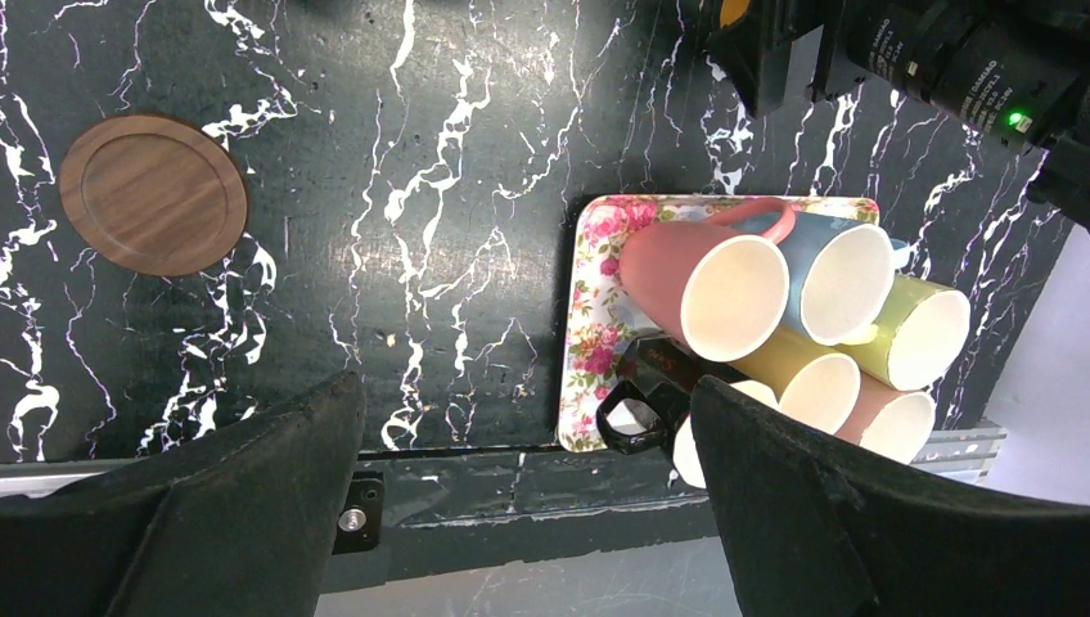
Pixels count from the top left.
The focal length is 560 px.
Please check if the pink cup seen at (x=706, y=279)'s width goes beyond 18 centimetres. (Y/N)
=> N.
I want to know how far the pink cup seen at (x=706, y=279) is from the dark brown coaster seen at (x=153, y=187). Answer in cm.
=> About 32.0 centimetres.
